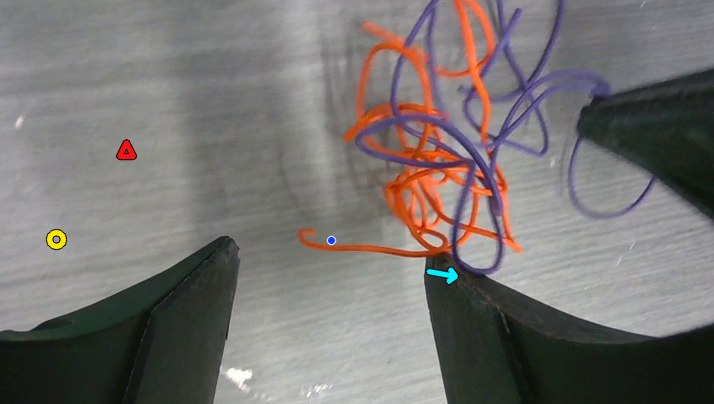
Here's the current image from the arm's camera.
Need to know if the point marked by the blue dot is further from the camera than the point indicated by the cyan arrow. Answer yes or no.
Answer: yes
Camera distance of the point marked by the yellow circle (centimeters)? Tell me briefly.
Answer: Depth: 14.3 cm.
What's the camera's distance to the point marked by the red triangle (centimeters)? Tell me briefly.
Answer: The camera is 14.1 cm from the point marked by the red triangle.
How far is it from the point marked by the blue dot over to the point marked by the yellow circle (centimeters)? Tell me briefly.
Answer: The distance is about 10.1 cm.
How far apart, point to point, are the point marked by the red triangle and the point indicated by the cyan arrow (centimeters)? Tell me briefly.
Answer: Somewhere around 11.7 cm.
